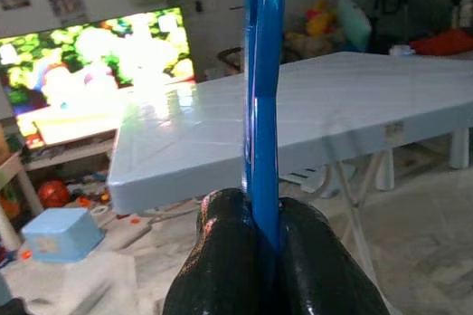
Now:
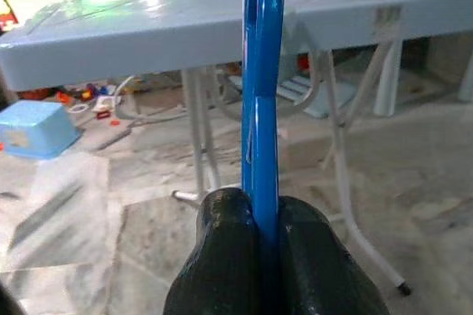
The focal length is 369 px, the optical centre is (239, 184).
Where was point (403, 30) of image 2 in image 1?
[407, 137]
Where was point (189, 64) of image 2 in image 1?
hidden
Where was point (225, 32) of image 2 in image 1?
[276, 151]
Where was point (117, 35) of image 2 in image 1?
[195, 162]
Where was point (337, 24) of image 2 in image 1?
[358, 136]
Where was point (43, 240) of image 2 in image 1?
out of view
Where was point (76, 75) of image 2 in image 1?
[163, 195]
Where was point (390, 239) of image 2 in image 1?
[418, 307]
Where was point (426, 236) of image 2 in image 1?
[452, 301]
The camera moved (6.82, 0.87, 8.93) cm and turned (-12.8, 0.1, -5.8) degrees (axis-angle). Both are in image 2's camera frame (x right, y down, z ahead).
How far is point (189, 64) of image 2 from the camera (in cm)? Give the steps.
In image 1: hidden, so can't triangulate
Depth: about 36.5 cm
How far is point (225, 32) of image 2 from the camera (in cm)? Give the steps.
In image 1: (276, 151)
Lens distortion: small
Without the rotation = (276, 151) rotated by (12.8, -0.1, 5.8) degrees = (285, 69)
Parallax in x = 285 - 225 = 60 px
Pixels from centre = 285 - 239 = 46 px
Depth = (focal length * move right - pixels from centre * move ahead) / parallax = (369 * 6.82 - 46 * 8.93) / 60 = (2516.58 - 410.78) / 60 = 2105.8 / 60 = 35.1 cm
